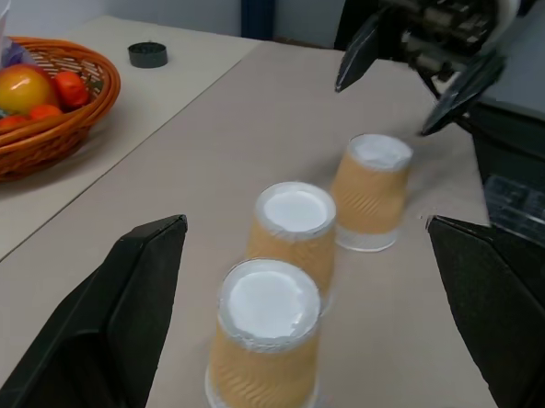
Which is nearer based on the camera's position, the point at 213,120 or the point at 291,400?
the point at 291,400

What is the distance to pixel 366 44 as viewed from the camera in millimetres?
246

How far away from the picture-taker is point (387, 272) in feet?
0.936

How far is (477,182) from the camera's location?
0.385m

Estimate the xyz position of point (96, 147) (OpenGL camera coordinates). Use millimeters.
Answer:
(-196, 63, -404)

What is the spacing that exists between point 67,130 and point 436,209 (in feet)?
1.153

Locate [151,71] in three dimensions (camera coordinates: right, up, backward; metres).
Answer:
(-0.194, 0.214, -0.580)

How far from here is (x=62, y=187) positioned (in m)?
0.347

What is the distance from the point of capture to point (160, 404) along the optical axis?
0.203 metres

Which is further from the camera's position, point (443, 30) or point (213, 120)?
point (213, 120)

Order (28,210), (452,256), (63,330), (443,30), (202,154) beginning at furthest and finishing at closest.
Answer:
(202,154)
(28,210)
(443,30)
(452,256)
(63,330)

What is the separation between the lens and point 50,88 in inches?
15.15

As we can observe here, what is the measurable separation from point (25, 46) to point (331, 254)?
475 millimetres

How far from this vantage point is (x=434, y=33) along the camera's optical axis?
24.0 centimetres

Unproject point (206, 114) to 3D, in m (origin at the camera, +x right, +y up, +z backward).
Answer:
(-0.086, 0.118, -0.477)

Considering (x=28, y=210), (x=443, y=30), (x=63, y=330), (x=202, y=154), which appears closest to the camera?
(x=63, y=330)

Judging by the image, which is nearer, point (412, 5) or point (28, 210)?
point (412, 5)

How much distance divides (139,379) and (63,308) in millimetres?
20

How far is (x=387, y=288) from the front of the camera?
0.899 ft

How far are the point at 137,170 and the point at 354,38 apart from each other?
9.69 inches

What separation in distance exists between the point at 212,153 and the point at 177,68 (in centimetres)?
26.8

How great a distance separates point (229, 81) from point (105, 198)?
12.06 inches

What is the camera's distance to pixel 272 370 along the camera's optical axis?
0.555ft
